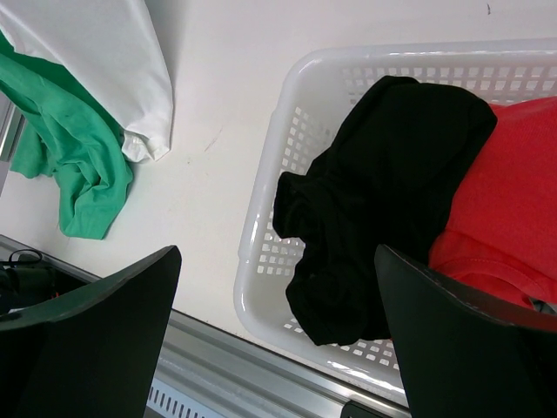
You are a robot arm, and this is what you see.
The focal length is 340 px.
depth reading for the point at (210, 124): 48 centimetres
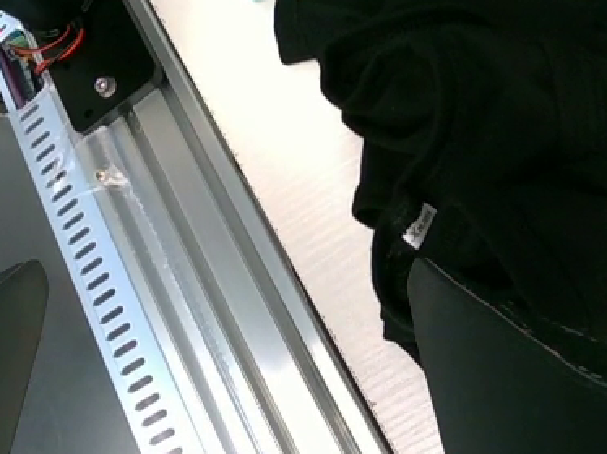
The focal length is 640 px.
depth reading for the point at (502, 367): 11 centimetres
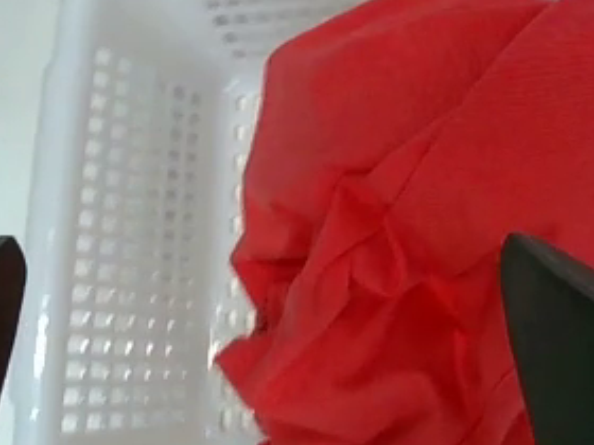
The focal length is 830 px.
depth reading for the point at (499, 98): 25 centimetres
